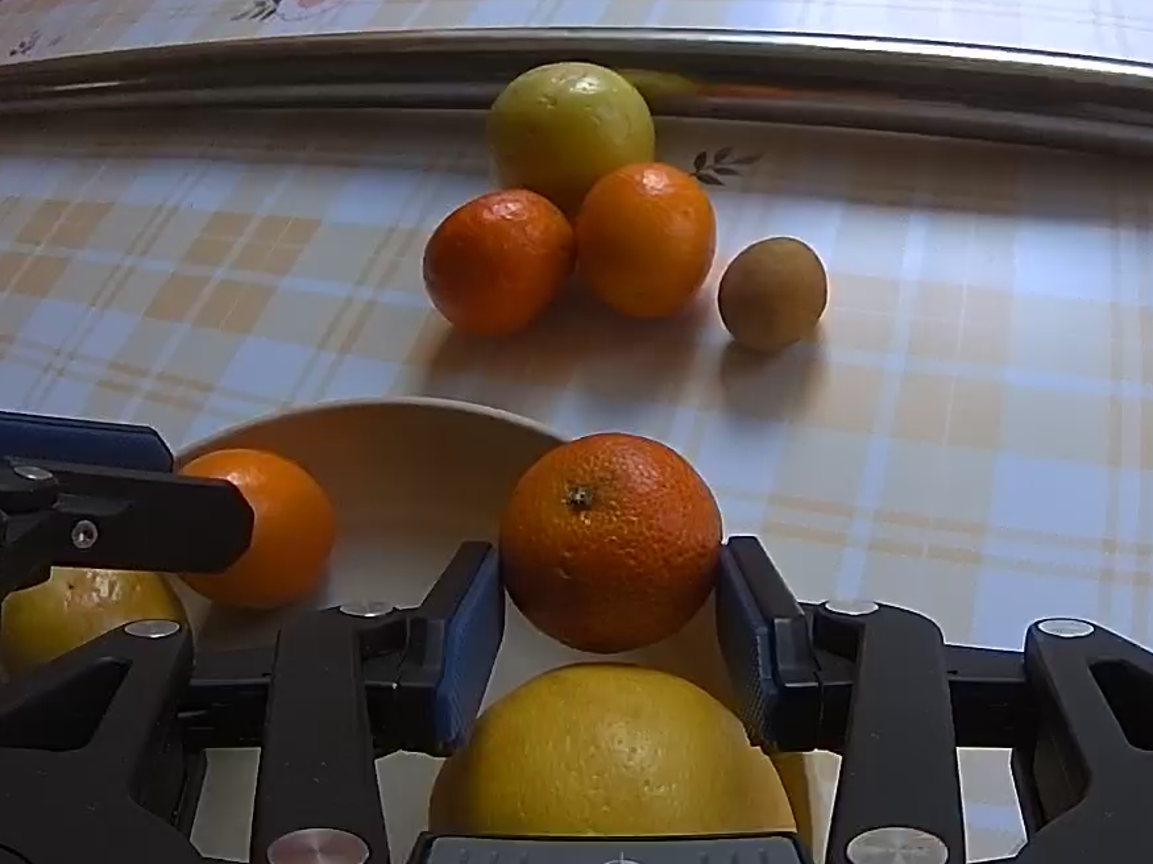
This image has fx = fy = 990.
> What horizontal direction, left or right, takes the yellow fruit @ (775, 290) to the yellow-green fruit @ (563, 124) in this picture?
left
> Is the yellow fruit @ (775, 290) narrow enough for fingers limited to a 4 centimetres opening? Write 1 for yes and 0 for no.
1
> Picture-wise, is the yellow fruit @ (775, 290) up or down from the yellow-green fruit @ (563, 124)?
down
